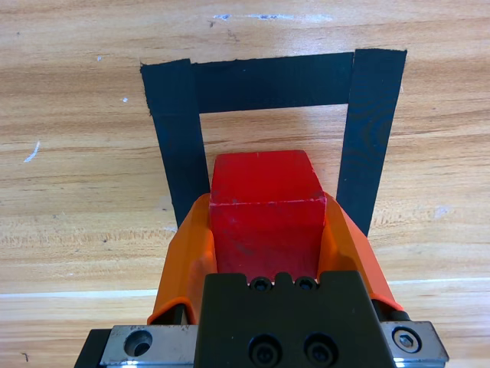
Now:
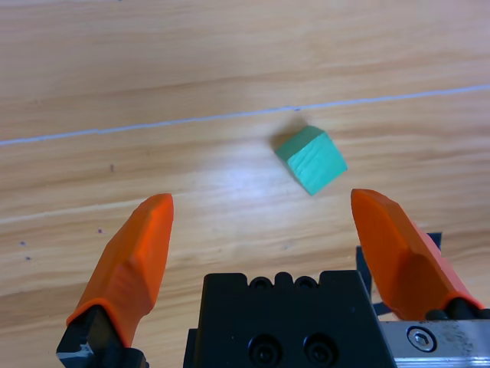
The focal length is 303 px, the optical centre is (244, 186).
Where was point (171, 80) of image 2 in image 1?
out of view
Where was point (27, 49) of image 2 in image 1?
out of view
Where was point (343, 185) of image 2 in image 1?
out of view
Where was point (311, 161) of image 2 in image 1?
out of view
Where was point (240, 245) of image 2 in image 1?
out of view
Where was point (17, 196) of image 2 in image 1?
out of view
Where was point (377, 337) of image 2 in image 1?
on the gripper
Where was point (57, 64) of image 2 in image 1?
out of view
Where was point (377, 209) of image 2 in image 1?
on the gripper
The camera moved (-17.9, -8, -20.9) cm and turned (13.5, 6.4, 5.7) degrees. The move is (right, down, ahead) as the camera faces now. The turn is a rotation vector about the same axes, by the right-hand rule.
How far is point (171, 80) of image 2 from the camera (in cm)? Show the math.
Match in image 1: out of view, so can't triangulate
Depth by eye ≈ 25.1 cm
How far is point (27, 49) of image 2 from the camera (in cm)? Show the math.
Match in image 1: out of view, so can't triangulate
Depth by eye ≈ 22.9 cm
